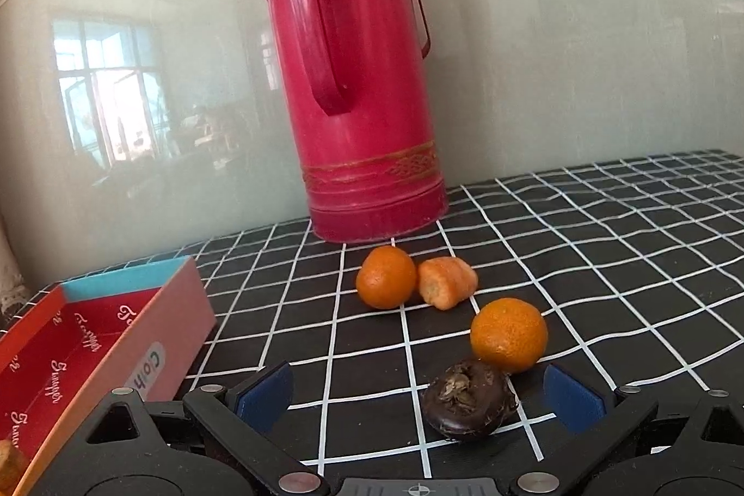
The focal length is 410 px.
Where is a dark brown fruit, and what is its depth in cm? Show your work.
Pixel: (470, 407)
Opposite edges: (442, 373), (495, 430)
Apparent size = sqrt((495 - 442)^2 + (430 - 373)^2) = 78 px
Actual size ≈ 3.2 cm
Distance from the camera = focal length * actual size / apparent size = 410 * 3.2 / 78 = 16.8 cm
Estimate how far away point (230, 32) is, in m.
0.402
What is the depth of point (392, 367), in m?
0.214
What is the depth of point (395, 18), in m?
0.314
